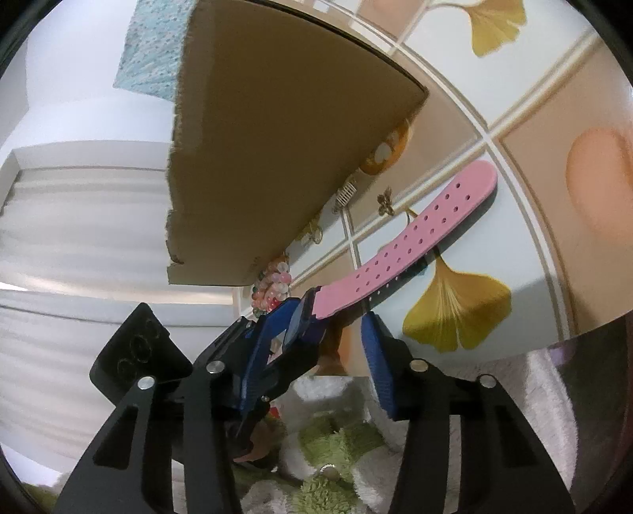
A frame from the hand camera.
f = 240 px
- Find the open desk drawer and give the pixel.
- I can't spot any open desk drawer.
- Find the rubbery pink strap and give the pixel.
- x=412, y=240
